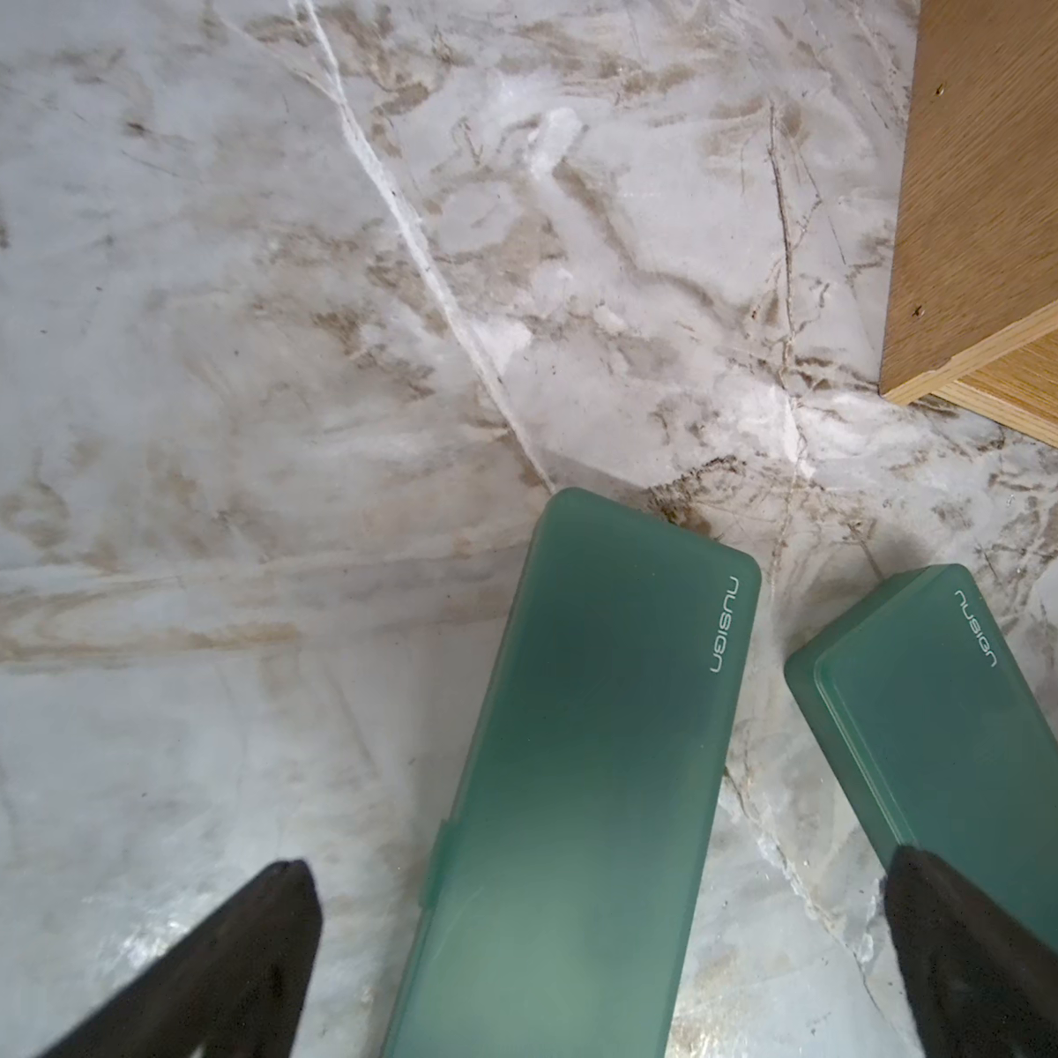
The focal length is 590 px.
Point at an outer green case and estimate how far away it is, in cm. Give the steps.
Pixel: (569, 857)
Endpoints: (464, 769), (709, 829)
Span in pixels = √((709 − 464)² + (829 − 769)²) = 252 px
Actual span ≈ 6.7 cm
Distance = focal length × actual span ÷ span in pixels = 590 × 6.7 ÷ 252 = 15.7 cm
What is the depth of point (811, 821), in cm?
20.0
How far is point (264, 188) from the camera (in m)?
0.175
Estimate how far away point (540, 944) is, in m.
0.143
